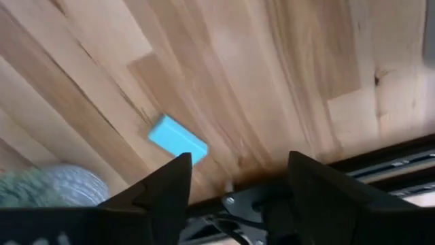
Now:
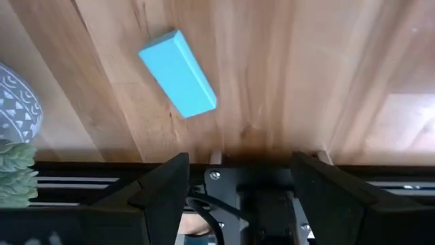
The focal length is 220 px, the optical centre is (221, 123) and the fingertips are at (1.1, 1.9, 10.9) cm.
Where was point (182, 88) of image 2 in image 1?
[181, 148]
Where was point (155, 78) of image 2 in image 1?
[165, 148]
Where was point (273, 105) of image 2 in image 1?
[248, 135]
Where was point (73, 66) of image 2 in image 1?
[118, 156]
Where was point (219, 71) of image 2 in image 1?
[201, 128]
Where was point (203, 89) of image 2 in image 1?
[194, 144]
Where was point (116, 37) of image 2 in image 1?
[135, 131]
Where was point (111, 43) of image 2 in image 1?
[134, 136]
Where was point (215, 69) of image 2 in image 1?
[198, 128]
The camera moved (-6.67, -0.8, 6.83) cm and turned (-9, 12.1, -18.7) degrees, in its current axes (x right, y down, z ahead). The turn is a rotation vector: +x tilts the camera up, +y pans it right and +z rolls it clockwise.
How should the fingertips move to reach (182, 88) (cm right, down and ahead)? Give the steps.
Same point in image 1: (181, 148)
Lens distortion: small
Without the rotation = (181, 148) rotated by (9, -12.1, 18.7) degrees = (130, 91)
Disparity in x = 130 - 182 = -52 px
Pixels from centre = 130 - 221 = -91 px
Depth = (focal length * move right - pixels from centre * move ahead) / disparity = (220 * (-6.67) - (-91) * 6.83) / (-52) = (-1467.4 - (-621.53)) / (-52) = -845.87 / (-52) = 16.3 cm
Right of the camera = (x - centre x) * depth / focal length = (182 - 221) * 16.3 / 220 = -2.9 cm
Down from the camera = (y - centre y) * depth / focal length = (88 - 123) * 16.3 / 220 = -2.6 cm
From the fingertips = (right, down, depth) - fingertips = (-2.9, -2.6, 16.3) - (1.1, 1.9, 10.9) = (-4.0, -4.5, 5.4) cm
Is that point where the fingertips would close? no
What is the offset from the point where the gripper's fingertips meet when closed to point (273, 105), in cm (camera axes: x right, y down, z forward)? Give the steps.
Same point in image 1: (248, 135)
Lens distortion: small
Without the rotation = (248, 135) rotated by (9, -12.1, 18.7) degrees = (202, 101)
Disparity in x = 202 - 273 = -71 px
Pixels from centre = 202 - 221 = -19 px
Depth = (focal length * move right - pixels from centre * move ahead) / disparity = (220 * (-6.67) - (-19) * 6.83) / (-71) = (-1467.4 - (-129.77)) / (-71) = -1337.63 / (-71) = 18.8 cm
Right of the camera = (x - centre x) * depth / focal length = (273 - 221) * 18.8 / 220 = 4.4 cm
Down from the camera = (y - centre y) * depth / focal length = (105 - 123) * 18.8 / 220 = -1.5 cm
From the fingertips = (right, down, depth) - fingertips = (4.4, -1.5, 18.8) - (1.1, 1.9, 10.9) = (3.3, -3.4, 7.9) cm
Is that point where the fingertips would close? no
